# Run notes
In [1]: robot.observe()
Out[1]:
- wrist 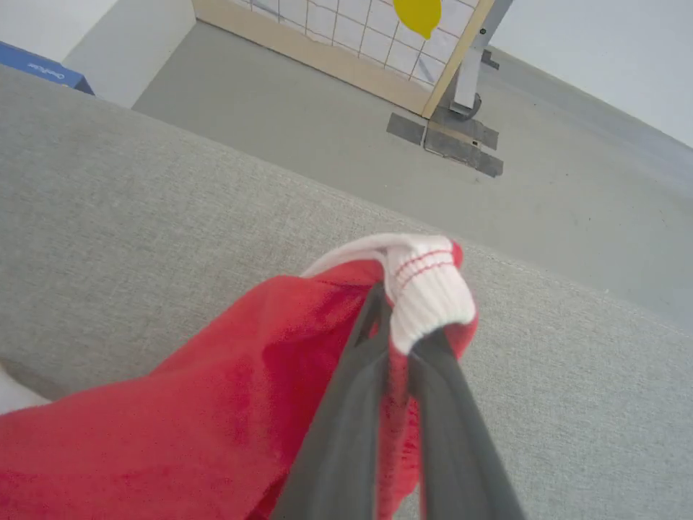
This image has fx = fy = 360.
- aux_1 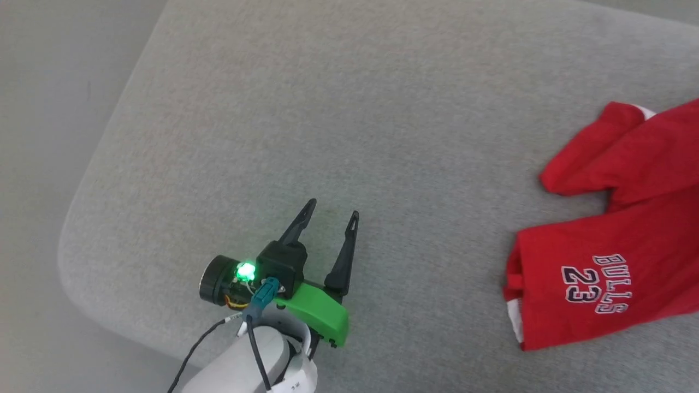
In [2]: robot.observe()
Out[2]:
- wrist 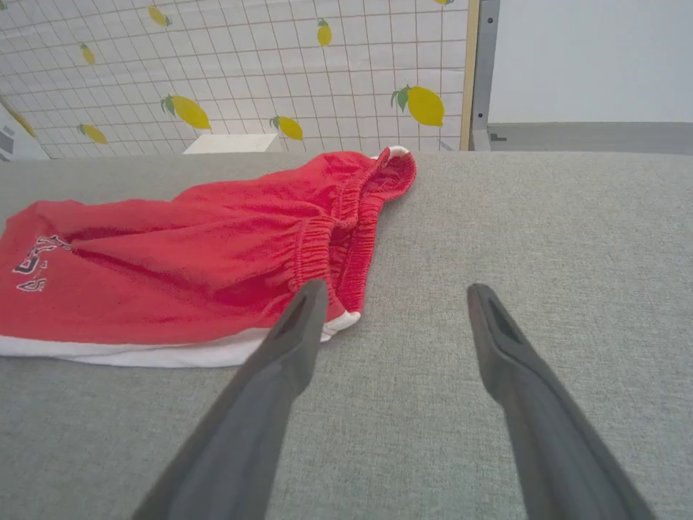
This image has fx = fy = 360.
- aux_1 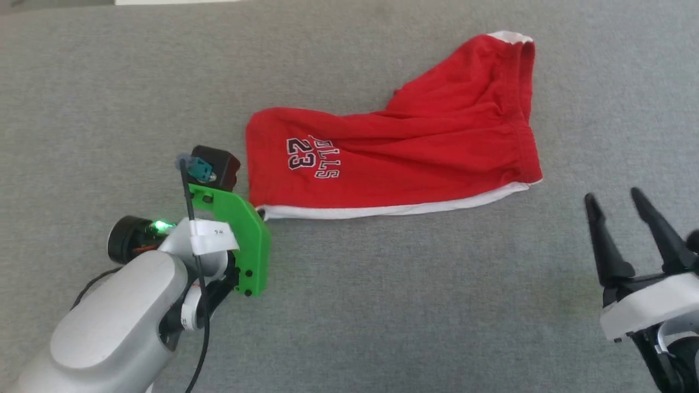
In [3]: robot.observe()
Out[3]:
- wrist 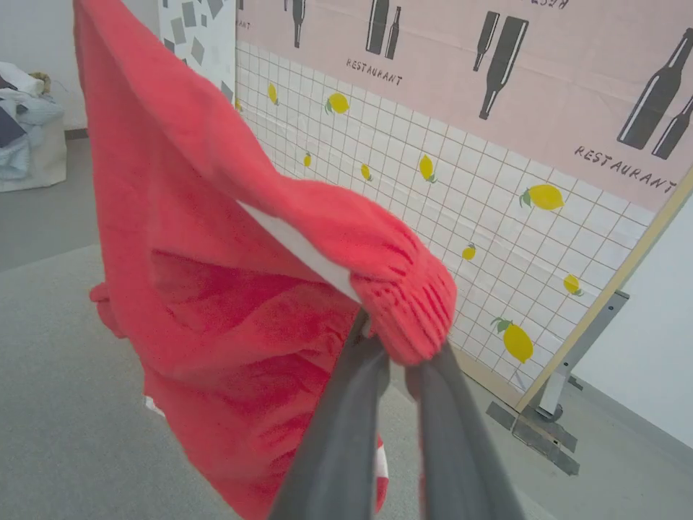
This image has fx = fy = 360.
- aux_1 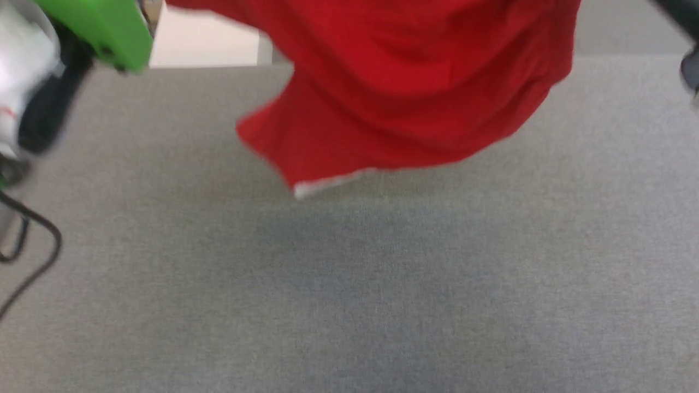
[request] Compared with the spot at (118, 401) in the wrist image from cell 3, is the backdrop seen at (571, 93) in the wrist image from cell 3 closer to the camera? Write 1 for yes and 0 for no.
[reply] 0
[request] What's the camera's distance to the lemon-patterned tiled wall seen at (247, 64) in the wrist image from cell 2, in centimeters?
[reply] 82 centimetres
